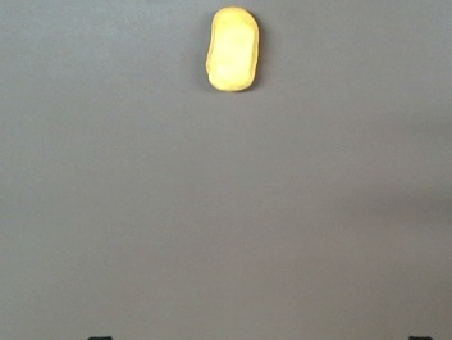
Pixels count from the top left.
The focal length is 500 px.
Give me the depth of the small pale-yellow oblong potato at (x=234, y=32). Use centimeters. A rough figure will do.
54
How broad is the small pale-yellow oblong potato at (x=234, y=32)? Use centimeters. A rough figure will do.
5
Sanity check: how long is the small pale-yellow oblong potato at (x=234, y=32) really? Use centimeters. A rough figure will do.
9
